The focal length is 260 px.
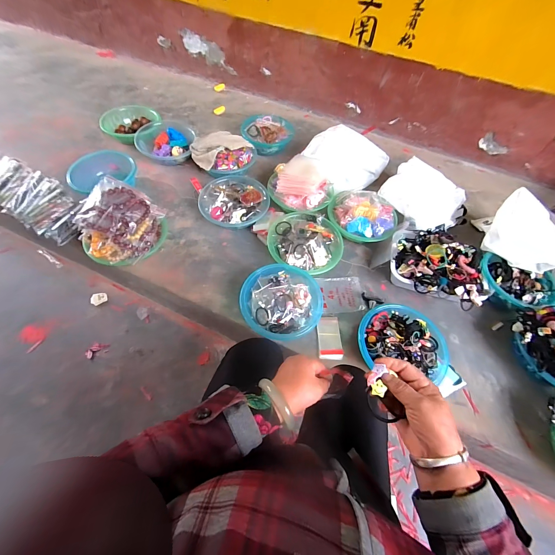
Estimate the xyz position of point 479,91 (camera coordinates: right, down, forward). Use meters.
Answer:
(0.821, -0.757, 1.076)

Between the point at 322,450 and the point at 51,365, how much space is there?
888mm

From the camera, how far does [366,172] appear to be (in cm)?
110.9

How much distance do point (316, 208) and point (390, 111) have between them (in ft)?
2.416

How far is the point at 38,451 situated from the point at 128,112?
4.186 feet

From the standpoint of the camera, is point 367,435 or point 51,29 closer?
point 367,435

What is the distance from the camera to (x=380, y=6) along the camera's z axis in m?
1.000

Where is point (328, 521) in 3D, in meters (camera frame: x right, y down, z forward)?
(0.042, 0.201, 0.217)

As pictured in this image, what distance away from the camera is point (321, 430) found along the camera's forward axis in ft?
1.569

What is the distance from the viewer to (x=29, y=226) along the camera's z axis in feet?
2.770

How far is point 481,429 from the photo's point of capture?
65.8 cm

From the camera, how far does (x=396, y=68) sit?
1119 millimetres

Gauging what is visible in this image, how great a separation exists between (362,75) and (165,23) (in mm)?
1045

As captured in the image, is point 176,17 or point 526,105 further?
point 176,17

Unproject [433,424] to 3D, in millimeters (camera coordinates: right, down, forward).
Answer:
(182, 172, 308)

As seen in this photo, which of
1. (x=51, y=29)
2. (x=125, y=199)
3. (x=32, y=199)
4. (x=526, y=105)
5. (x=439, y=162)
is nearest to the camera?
(x=125, y=199)

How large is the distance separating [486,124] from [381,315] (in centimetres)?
105.9

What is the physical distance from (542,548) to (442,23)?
1.692 metres

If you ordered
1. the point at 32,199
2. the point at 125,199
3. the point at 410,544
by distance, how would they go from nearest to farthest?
the point at 410,544 → the point at 125,199 → the point at 32,199

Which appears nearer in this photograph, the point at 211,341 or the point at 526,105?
the point at 211,341

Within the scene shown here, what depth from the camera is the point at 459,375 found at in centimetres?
71.5

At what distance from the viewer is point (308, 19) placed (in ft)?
3.670

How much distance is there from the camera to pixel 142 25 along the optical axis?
4.584 ft
